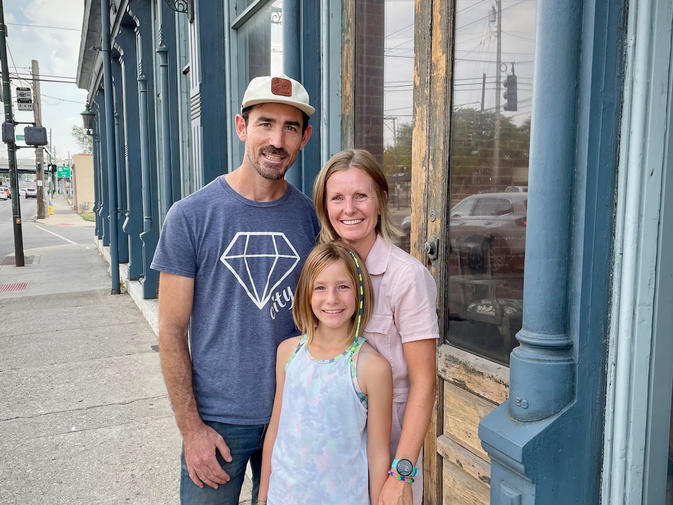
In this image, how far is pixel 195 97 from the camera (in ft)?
19.2

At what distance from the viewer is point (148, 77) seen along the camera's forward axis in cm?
925

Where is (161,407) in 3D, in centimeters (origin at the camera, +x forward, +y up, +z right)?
(492, -127, -144)

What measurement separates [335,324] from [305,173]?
2.22 m

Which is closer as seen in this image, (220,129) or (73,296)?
(220,129)

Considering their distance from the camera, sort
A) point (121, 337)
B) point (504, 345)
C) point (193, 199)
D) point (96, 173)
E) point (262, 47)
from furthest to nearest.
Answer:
point (96, 173)
point (121, 337)
point (262, 47)
point (504, 345)
point (193, 199)

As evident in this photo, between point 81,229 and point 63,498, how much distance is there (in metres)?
28.5

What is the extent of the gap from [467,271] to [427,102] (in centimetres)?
81

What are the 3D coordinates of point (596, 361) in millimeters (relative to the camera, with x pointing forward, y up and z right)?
(1759, -319, 756)

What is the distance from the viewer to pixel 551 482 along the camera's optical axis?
67.7 inches

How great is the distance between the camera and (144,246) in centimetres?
940

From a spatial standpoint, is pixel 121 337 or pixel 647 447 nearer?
pixel 647 447

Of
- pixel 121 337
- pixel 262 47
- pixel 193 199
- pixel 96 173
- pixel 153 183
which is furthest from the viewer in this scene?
pixel 96 173

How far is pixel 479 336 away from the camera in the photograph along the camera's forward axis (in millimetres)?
2531

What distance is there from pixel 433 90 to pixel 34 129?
15.6m

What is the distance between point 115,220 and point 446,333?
914 cm

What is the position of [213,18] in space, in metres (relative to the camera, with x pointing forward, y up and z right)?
(5.71, 2.16, -1.14)

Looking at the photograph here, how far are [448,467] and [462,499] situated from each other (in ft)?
0.49

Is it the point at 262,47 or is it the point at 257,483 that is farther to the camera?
the point at 262,47

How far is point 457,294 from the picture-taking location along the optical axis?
2.66 m

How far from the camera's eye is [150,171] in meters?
9.99

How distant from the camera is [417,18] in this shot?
290 cm

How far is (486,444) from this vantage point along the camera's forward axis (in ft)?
6.20
